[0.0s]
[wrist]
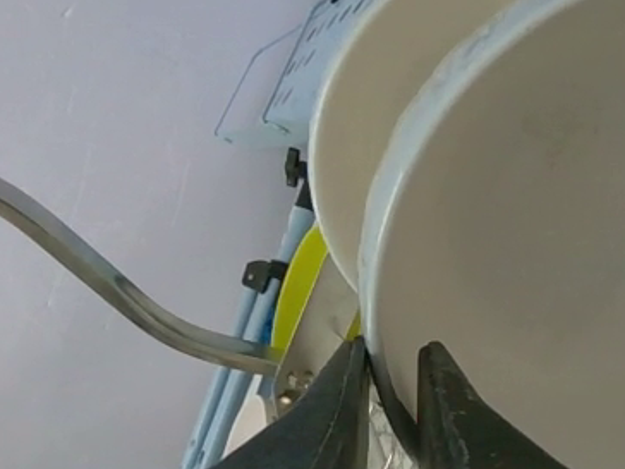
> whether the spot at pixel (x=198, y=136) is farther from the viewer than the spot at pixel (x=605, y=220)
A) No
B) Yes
B) Yes
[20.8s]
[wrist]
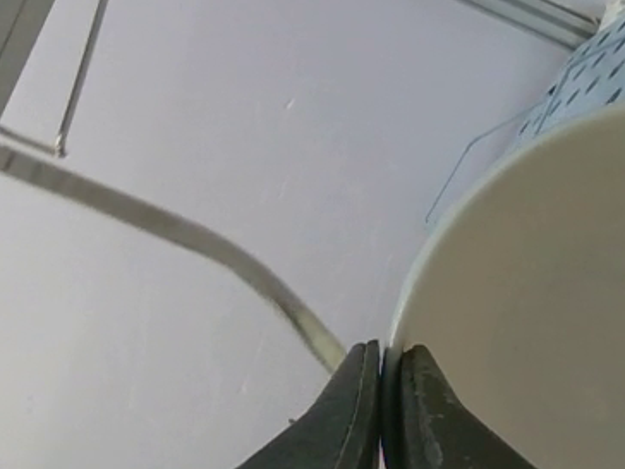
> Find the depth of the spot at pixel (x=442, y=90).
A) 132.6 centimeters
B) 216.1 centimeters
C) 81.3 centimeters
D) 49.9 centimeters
C) 81.3 centimeters
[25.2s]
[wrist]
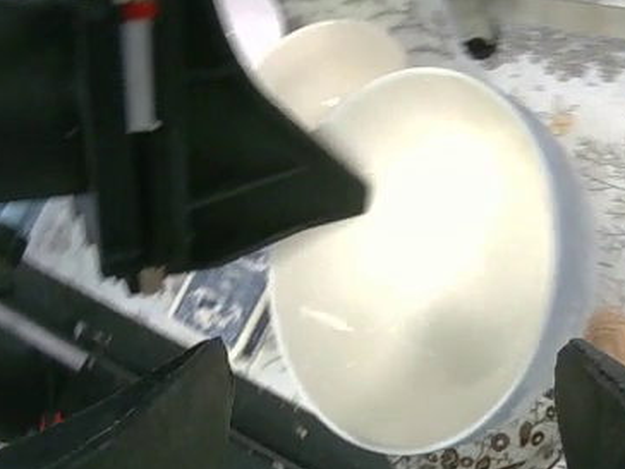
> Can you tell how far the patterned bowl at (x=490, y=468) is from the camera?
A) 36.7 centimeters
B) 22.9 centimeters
A) 36.7 centimeters
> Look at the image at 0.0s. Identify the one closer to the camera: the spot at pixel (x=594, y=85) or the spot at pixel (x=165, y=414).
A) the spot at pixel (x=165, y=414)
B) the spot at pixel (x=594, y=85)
B) the spot at pixel (x=594, y=85)
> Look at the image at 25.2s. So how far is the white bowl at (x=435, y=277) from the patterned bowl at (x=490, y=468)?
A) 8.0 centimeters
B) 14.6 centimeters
B) 14.6 centimeters
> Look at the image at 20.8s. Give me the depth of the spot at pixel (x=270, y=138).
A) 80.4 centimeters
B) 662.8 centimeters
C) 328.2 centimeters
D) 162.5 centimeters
A) 80.4 centimeters
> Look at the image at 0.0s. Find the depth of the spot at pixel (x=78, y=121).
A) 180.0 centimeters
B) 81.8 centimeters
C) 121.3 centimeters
B) 81.8 centimeters
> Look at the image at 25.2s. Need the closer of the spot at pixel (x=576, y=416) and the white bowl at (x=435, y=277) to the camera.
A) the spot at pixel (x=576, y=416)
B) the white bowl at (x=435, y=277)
A) the spot at pixel (x=576, y=416)
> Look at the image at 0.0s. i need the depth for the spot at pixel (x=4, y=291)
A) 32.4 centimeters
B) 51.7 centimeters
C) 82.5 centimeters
C) 82.5 centimeters
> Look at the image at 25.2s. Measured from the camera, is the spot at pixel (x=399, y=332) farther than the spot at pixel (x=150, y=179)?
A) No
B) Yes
B) Yes
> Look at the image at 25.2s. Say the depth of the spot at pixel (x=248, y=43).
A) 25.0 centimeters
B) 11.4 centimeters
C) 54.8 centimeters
C) 54.8 centimeters
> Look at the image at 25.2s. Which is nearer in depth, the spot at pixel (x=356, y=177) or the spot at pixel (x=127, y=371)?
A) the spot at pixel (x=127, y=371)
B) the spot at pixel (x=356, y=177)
B) the spot at pixel (x=356, y=177)
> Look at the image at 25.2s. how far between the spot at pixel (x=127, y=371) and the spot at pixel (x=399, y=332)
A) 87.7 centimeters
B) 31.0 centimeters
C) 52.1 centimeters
B) 31.0 centimeters
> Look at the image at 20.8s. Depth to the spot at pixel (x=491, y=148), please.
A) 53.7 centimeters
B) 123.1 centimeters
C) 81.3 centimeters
C) 81.3 centimeters
